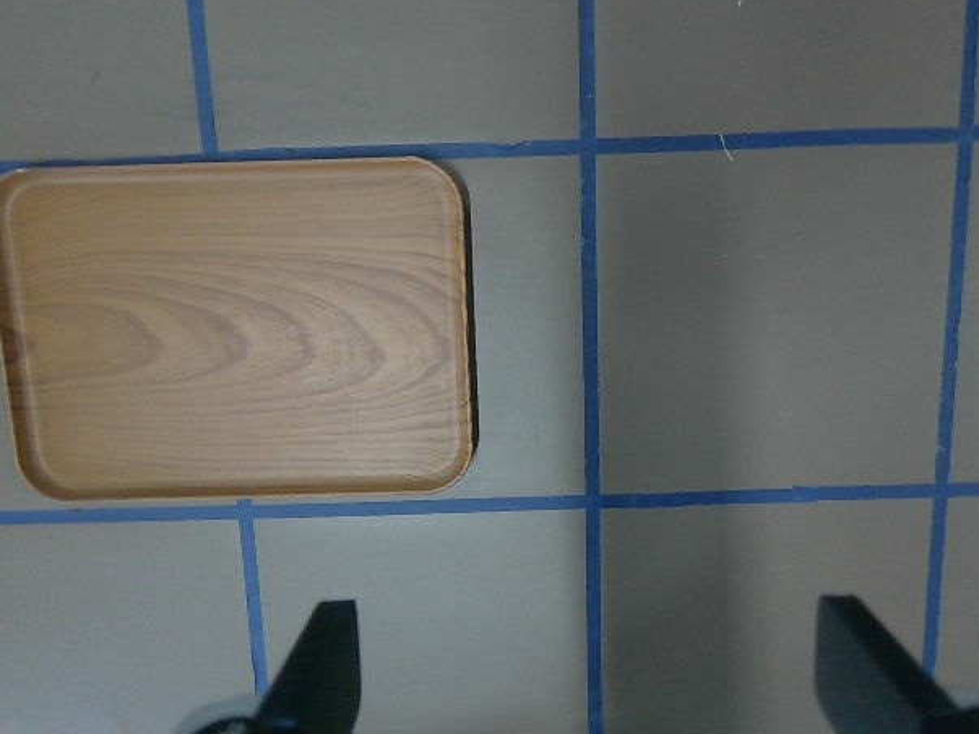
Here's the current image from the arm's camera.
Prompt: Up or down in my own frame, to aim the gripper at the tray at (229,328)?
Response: Move up.

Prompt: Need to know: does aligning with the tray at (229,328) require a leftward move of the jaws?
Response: Yep.

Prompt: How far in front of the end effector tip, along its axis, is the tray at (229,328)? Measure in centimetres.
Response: That'd be 34.5 centimetres.

